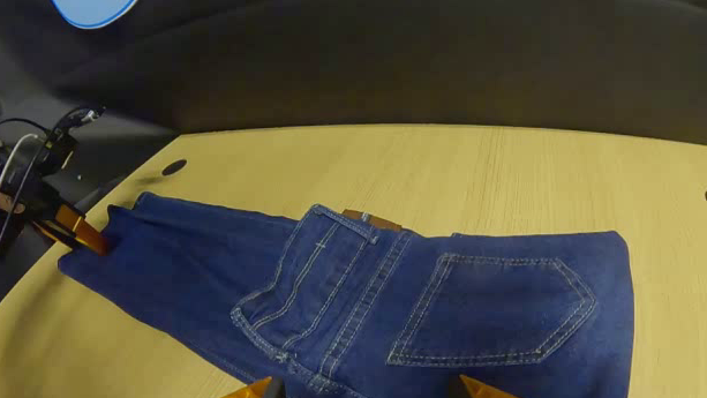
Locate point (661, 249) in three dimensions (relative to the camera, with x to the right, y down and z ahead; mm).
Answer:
(288, 49, 255)

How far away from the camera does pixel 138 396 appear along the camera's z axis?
26.0cm

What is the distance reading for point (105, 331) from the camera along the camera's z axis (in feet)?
1.099

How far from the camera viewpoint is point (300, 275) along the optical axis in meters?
0.293

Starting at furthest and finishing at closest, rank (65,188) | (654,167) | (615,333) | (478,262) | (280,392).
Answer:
(65,188) > (654,167) > (478,262) > (615,333) > (280,392)

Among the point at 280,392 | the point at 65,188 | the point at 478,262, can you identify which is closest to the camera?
the point at 280,392

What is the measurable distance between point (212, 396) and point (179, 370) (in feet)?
0.165

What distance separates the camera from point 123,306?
0.359m

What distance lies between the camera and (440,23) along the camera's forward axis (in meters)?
0.369

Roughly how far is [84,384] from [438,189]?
479 mm

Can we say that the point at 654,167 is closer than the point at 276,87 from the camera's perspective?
Yes

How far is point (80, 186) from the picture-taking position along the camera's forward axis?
0.738 m

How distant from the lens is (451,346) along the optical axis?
0.210m

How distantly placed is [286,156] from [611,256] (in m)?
0.463

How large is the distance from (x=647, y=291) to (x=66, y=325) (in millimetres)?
651

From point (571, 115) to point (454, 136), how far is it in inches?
6.49

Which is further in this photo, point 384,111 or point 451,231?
point 384,111

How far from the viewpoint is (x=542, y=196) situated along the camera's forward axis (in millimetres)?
358

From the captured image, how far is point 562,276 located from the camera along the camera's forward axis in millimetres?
229

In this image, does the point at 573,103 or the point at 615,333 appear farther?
the point at 573,103

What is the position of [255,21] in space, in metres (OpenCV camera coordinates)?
(-0.129, -0.267, 0.425)

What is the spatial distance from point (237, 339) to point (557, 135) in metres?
0.467

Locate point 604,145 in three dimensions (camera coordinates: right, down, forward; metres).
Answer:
(0.324, -0.083, 0.396)
